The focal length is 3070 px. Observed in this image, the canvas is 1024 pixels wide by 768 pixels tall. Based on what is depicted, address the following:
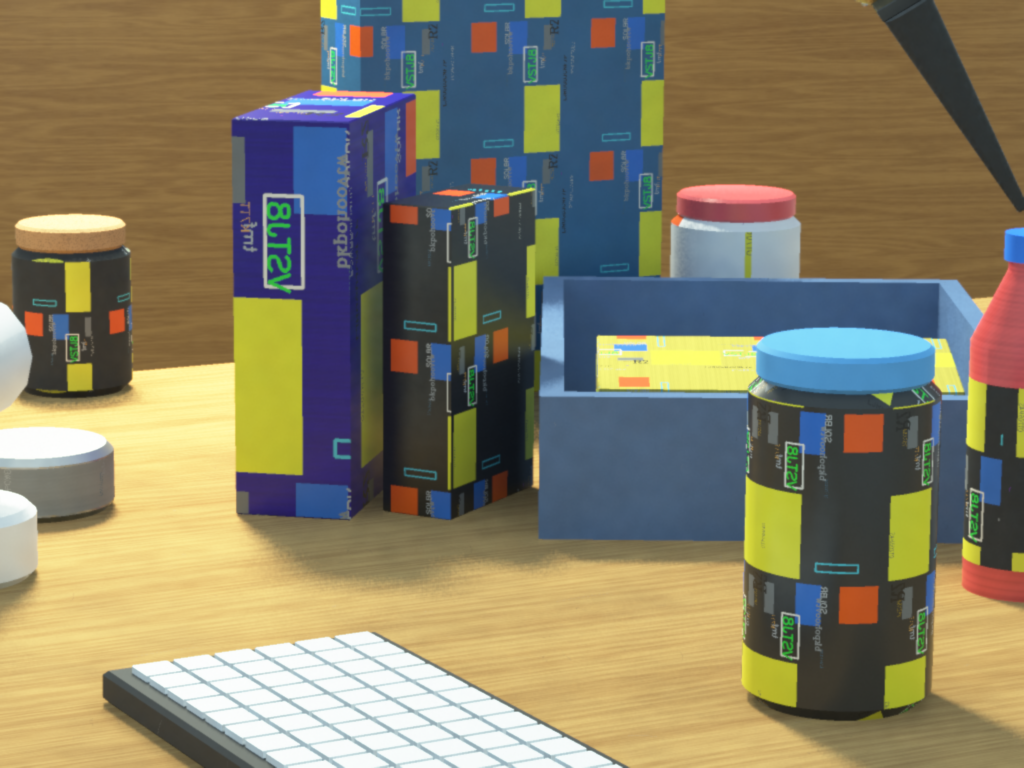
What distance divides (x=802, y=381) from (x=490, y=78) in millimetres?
684

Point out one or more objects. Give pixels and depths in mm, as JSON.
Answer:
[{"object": "box", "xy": [313, 296], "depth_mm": 1596}]

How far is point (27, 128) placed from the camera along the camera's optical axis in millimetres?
4667

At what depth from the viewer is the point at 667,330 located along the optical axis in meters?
1.93

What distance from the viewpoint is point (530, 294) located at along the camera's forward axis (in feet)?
5.48

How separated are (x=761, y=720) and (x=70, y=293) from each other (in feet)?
2.49

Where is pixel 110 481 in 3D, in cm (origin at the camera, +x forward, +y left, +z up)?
(163.1, 21.3, -5.2)

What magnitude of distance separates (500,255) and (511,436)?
10.2 cm

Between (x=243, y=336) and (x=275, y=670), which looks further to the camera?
(x=243, y=336)

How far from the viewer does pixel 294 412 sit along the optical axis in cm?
161.0

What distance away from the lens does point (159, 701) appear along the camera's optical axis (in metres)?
1.25

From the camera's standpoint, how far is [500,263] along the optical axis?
163.6 centimetres

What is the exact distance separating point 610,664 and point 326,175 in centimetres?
35.1

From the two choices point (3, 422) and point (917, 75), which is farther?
point (917, 75)

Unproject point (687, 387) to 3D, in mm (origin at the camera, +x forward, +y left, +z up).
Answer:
(1637, -94, -2)

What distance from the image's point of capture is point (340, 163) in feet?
5.18

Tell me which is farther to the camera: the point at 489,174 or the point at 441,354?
the point at 489,174

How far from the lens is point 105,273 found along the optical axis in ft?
6.28
